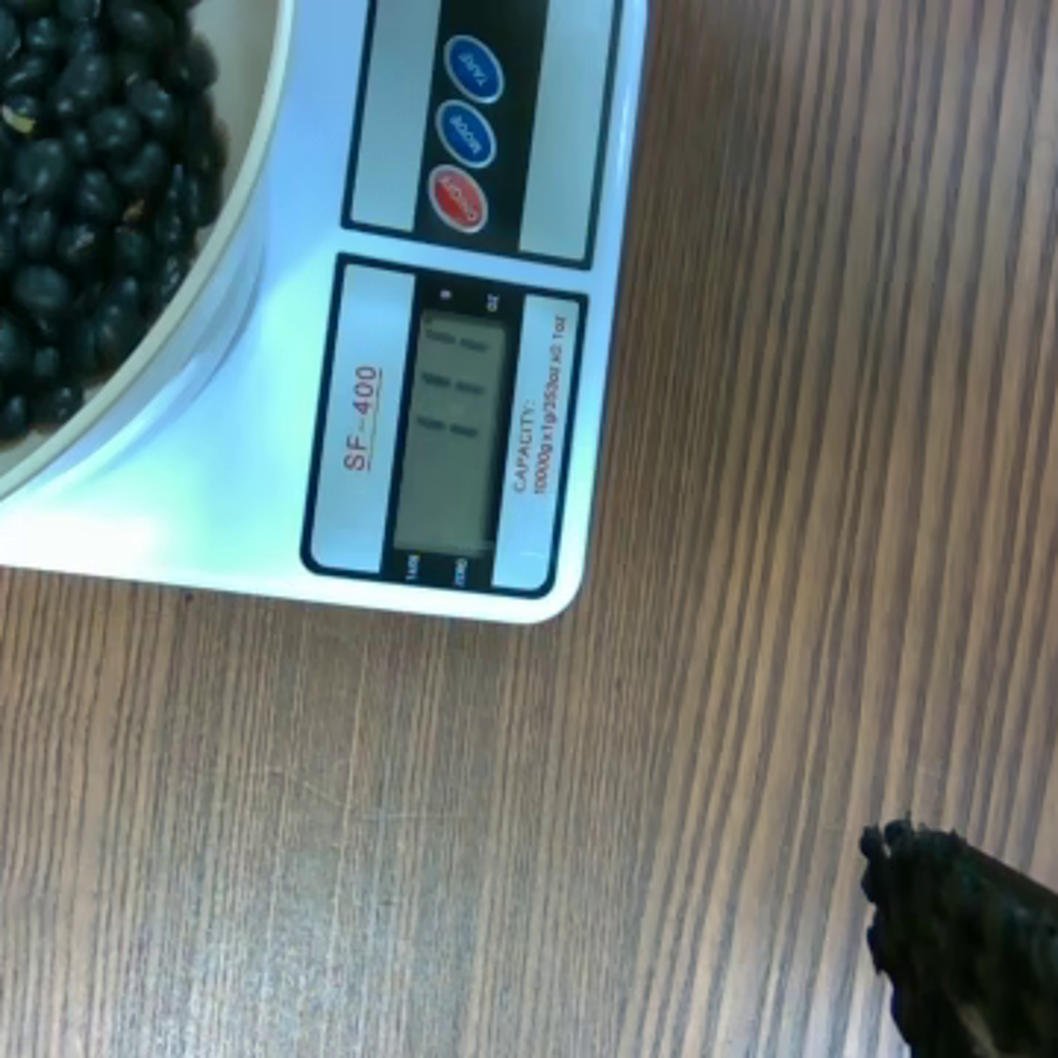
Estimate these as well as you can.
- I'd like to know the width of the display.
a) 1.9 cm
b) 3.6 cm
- a
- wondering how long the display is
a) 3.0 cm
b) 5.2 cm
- b
